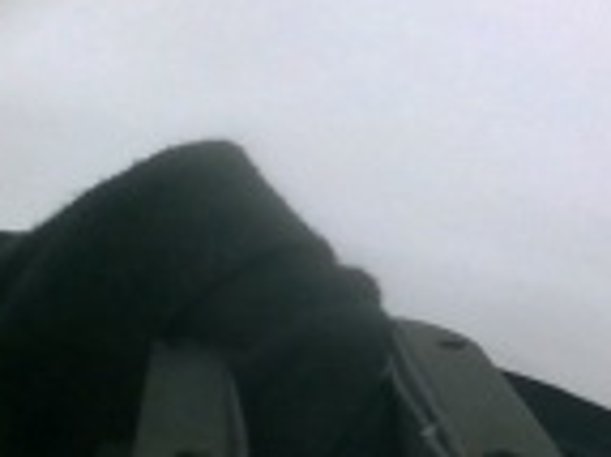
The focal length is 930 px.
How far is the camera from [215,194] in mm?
136

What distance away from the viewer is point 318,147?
0.955 ft

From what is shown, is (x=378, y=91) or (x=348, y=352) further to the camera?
(x=378, y=91)

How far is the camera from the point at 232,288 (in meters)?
0.122

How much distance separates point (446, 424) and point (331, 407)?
0.076ft

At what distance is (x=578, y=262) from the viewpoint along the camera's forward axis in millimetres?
238

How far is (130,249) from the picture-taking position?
128mm

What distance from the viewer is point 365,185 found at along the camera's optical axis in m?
0.275

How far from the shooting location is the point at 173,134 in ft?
1.026

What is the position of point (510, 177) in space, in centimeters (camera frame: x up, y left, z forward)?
(1.3, -5.6, 26.4)

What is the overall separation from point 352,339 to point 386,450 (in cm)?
1.5

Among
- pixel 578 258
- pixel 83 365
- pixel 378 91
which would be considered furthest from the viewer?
pixel 378 91

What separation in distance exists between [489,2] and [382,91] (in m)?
0.050

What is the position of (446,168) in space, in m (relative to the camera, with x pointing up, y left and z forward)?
(0.016, -0.039, 0.272)

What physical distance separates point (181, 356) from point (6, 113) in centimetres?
26.6

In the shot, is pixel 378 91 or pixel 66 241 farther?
pixel 378 91

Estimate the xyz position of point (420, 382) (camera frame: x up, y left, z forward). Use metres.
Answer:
(-0.016, -0.011, 0.094)

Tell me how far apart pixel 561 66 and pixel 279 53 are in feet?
0.310

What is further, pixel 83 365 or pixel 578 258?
pixel 578 258

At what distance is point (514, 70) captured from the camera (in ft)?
0.964

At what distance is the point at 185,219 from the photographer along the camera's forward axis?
0.130 metres

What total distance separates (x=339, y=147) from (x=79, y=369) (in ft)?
0.561

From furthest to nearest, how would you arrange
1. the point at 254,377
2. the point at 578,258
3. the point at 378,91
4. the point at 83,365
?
the point at 378,91 → the point at 578,258 → the point at 83,365 → the point at 254,377
